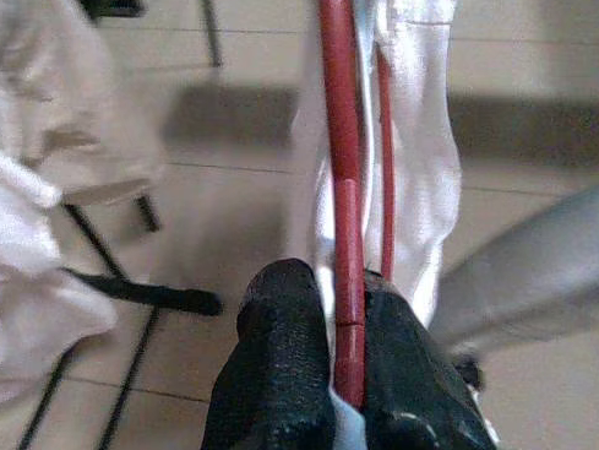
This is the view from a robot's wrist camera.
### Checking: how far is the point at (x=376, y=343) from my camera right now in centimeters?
Approximately 6.6 cm.

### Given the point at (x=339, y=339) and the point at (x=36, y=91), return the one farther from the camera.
That's the point at (x=36, y=91).

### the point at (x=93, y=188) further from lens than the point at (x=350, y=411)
yes

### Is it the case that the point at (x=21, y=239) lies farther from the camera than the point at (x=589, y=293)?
yes

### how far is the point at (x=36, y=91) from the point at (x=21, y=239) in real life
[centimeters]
Looks like 21.7 cm.

